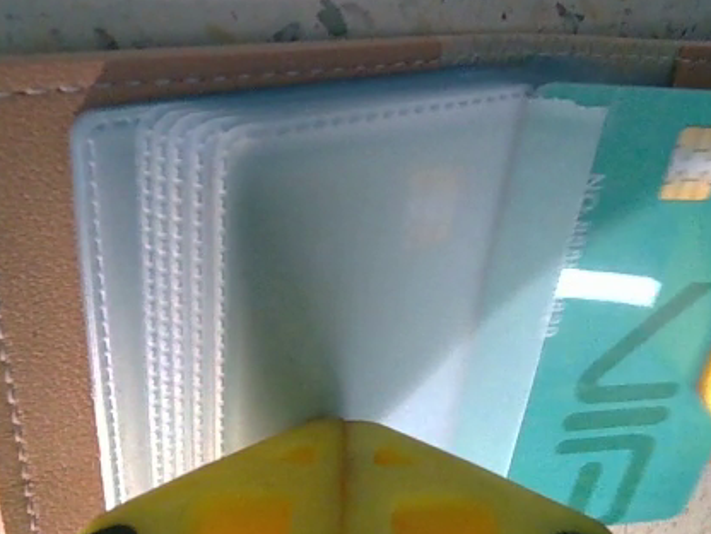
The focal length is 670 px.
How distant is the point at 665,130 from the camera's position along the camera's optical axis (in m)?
0.088

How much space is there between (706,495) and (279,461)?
0.218 meters

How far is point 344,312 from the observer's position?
0.269ft

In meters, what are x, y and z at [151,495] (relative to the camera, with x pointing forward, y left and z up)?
(0.070, 0.021, -0.024)

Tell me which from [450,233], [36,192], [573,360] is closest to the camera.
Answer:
[36,192]

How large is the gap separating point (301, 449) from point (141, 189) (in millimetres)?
37

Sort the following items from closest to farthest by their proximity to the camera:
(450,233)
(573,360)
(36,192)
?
(36,192) → (450,233) → (573,360)

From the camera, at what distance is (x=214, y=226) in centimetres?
6.9

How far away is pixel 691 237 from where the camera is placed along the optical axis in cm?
9.9

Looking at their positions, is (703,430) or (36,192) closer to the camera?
(36,192)

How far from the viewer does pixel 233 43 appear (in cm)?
7.3

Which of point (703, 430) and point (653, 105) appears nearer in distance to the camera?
point (653, 105)

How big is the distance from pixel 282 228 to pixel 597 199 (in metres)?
0.046

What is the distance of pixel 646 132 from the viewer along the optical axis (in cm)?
8.8

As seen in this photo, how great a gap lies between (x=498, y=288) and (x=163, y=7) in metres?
0.057

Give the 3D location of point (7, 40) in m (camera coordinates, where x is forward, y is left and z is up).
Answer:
(0.061, 0.033, 0.022)

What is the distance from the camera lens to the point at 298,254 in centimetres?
7.4

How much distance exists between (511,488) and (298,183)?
3.9 cm

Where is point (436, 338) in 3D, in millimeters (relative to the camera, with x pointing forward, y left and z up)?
(93, -11, -10)

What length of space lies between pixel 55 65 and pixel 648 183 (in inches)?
2.99

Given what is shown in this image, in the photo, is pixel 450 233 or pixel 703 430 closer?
pixel 450 233

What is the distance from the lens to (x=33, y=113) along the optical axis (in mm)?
61

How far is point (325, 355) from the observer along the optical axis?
8.4cm
